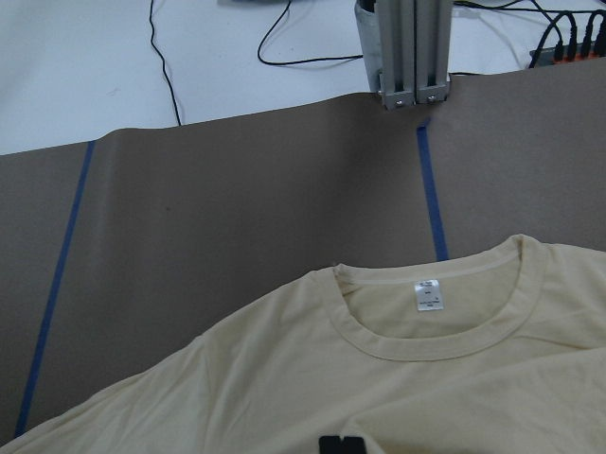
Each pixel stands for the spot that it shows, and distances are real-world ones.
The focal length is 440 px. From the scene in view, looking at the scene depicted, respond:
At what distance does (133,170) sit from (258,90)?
25.5cm

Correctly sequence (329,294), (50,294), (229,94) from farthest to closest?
(229,94), (50,294), (329,294)

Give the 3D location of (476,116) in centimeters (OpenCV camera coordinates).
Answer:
(17.6, -11.1, 44.5)

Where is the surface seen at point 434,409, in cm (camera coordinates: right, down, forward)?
(9.8, 13.9, 33.1)

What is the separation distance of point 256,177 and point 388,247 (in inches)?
6.48

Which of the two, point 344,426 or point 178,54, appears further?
point 178,54

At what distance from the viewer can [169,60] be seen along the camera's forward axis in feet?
2.50

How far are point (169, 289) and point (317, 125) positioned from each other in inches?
9.31

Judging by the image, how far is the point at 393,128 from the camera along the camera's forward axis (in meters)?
0.46

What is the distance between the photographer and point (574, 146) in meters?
0.41

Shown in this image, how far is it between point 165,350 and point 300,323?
0.430ft

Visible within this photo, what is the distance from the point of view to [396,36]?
38.9cm

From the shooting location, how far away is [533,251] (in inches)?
14.58

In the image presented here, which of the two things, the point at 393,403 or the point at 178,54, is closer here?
the point at 393,403

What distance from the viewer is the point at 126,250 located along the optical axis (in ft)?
1.54

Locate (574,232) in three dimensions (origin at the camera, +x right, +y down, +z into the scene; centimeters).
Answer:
(23.0, 0.6, 37.2)

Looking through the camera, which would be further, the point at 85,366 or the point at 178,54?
the point at 178,54

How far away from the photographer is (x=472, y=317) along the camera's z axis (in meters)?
0.36

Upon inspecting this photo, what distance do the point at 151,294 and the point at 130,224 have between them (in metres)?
0.09

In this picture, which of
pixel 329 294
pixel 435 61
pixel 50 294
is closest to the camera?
pixel 329 294

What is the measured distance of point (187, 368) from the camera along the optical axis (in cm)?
39.3

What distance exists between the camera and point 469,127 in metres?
0.44

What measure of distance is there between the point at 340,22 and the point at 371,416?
23.94 inches
